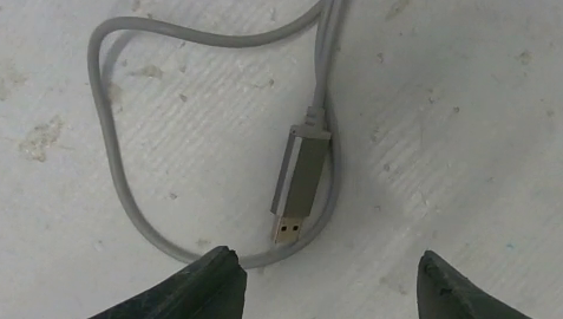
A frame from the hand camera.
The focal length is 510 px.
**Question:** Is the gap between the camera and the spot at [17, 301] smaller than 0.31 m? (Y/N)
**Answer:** Y

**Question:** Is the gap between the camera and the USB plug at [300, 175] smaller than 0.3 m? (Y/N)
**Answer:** Y

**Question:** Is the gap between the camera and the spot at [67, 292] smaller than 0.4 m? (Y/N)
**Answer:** Y

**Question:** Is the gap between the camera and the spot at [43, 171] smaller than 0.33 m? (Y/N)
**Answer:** Y

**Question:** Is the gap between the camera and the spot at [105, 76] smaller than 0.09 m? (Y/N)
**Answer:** N

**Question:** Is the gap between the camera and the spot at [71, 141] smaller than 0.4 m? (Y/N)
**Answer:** Y

